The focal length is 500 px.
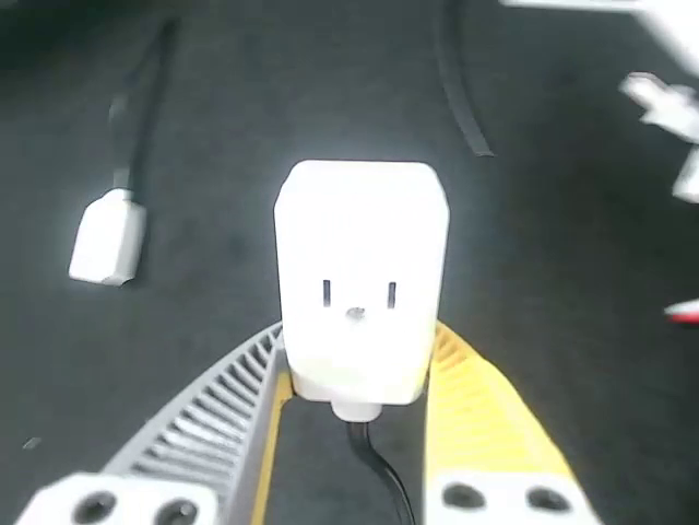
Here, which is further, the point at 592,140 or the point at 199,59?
the point at 199,59

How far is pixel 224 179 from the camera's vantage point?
315 mm

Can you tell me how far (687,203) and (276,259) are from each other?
20.5 centimetres

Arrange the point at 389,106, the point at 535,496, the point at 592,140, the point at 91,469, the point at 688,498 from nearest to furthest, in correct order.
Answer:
the point at 535,496
the point at 688,498
the point at 592,140
the point at 389,106
the point at 91,469

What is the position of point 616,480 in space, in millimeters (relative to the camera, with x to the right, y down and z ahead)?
(119, 95, 212)

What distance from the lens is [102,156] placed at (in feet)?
1.19

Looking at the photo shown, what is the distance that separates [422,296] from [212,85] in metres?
0.28

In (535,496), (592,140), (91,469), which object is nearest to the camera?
(535,496)

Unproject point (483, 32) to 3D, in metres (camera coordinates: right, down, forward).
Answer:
(0.076, -0.117, 0.260)

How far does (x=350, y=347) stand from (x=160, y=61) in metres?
0.32

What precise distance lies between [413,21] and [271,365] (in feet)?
0.78

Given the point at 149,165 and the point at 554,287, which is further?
the point at 149,165

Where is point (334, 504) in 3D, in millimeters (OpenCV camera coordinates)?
(-2, 129, 259)

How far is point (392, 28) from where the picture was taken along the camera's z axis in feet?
0.92

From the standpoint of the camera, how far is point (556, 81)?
0.798 feet

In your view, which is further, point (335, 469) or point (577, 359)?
point (335, 469)

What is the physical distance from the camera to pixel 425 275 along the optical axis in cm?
9.8

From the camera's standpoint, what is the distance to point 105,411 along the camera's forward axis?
328 millimetres

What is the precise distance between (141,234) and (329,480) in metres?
0.20

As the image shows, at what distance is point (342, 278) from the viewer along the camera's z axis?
9.9 cm

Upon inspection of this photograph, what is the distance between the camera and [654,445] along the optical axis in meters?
0.21

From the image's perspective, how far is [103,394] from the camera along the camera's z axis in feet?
1.08

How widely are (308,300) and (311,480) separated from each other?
19.7cm
